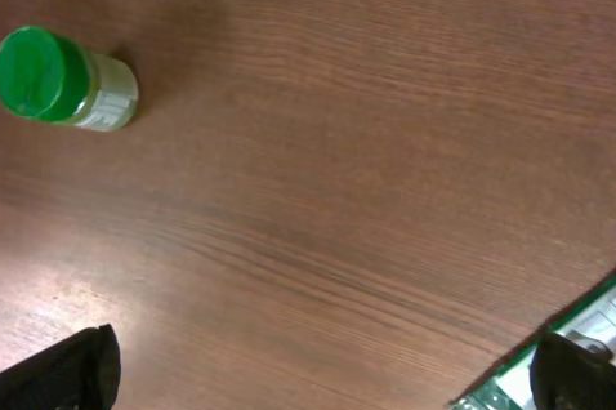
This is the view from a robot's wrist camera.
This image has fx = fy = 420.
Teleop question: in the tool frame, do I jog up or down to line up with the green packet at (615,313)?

down

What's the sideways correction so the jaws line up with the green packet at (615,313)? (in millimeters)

200 mm right

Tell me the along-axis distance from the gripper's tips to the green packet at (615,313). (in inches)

6.0 in

